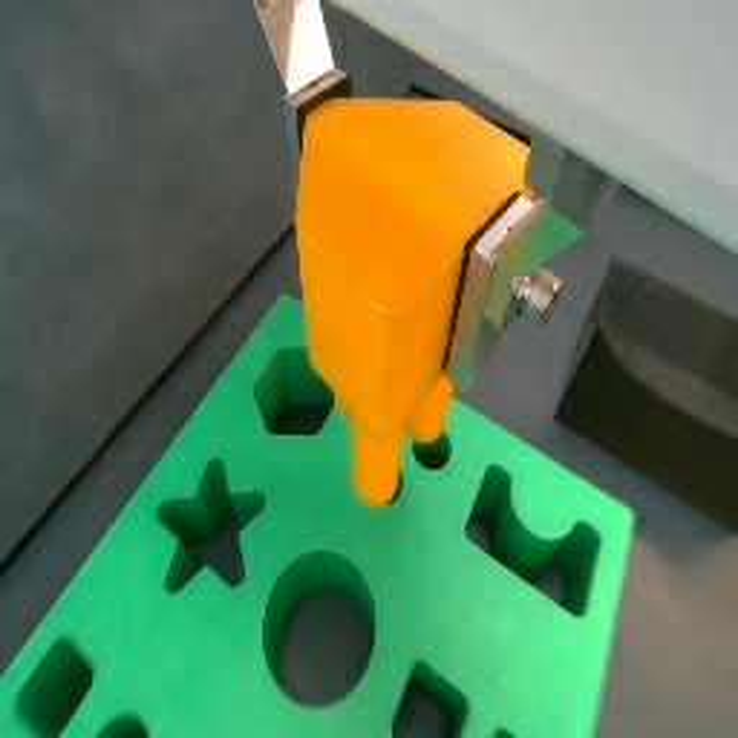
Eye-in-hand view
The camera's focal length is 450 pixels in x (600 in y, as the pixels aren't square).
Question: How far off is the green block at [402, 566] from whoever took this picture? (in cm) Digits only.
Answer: 22.2

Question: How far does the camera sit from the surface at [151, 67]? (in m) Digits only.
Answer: 0.324

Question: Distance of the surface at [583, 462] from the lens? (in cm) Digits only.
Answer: 30.4

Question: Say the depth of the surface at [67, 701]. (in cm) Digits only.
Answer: 22.3

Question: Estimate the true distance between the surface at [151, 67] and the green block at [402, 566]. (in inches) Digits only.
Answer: 12.2

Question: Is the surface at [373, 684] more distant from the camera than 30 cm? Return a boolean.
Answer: false

